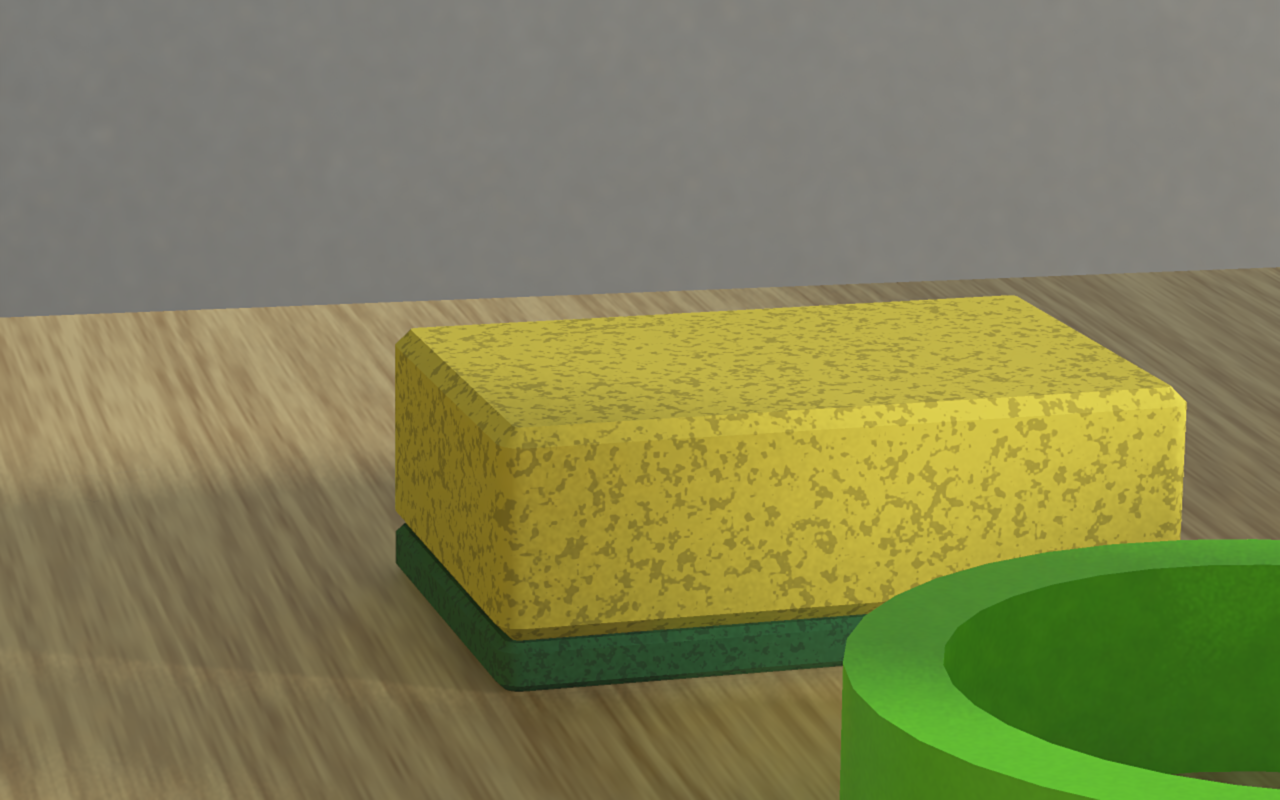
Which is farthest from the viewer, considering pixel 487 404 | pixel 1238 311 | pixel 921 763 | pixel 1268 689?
pixel 1238 311

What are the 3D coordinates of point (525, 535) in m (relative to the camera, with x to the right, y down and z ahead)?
(-0.013, 0.016, 0.490)

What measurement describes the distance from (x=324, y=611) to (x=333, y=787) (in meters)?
0.066

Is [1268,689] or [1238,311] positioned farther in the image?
[1238,311]

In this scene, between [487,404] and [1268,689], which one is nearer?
[1268,689]

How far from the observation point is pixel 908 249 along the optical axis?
335.1cm

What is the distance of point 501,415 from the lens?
1.622 ft

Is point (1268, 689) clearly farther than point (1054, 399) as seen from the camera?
No

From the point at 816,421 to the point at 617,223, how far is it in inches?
115.24

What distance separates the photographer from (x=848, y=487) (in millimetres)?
500

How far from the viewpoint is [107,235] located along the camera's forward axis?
3.563 m

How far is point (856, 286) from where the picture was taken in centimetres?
71.1

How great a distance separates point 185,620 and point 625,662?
60mm

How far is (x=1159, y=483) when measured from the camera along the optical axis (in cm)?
51.2

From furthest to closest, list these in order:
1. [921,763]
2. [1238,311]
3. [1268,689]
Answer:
[1238,311]
[1268,689]
[921,763]

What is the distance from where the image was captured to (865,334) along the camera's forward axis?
53.7 centimetres

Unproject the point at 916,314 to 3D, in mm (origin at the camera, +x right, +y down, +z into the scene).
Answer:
(36, -11, 548)

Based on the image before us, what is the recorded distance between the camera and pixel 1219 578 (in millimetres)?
465

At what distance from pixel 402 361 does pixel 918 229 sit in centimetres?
282.6

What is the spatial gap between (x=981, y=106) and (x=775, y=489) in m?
2.830

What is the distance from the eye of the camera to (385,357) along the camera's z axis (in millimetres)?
657

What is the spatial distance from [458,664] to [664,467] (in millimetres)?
37

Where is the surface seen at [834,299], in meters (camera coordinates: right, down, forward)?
(0.032, -0.017, 0.701)
